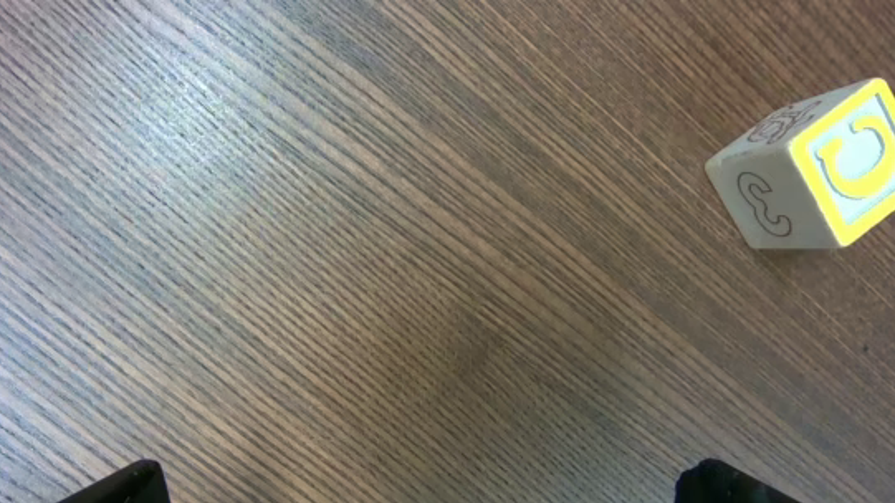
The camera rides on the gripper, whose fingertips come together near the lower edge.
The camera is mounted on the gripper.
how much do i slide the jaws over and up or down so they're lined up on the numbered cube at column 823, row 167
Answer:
9.3 centimeters to the right; 4.4 centimeters up
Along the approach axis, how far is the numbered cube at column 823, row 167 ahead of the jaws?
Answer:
roughly 5.7 centimeters
